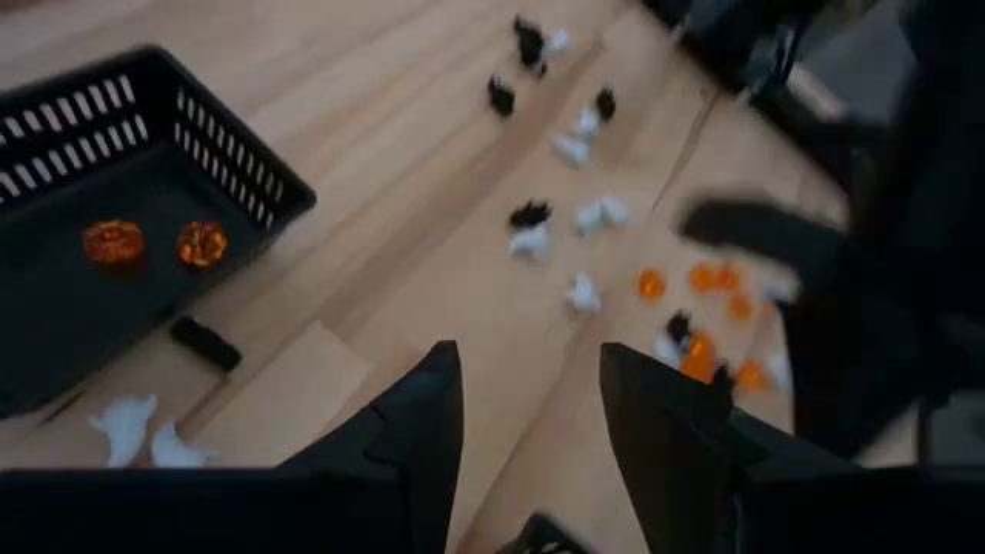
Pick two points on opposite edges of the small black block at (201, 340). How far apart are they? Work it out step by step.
Real size ≈ 3.6 cm
Edges: (175, 323), (238, 364)
Size in pixels = √((238 − 175)² + (364 − 323)²) = 75 px
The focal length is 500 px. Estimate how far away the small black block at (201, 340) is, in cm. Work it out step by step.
Distance from the camera = focal length × real size ÷ size in pixels = 500 × 3.6 ÷ 75 = 24.0 cm
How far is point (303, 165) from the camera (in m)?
0.313
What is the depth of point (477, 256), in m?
0.341
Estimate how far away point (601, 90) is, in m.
0.478
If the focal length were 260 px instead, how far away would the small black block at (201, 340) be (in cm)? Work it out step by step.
Distance from the camera = focal length × real size ÷ size in pixels = 260 × 3.6 ÷ 75 = 12.5 cm
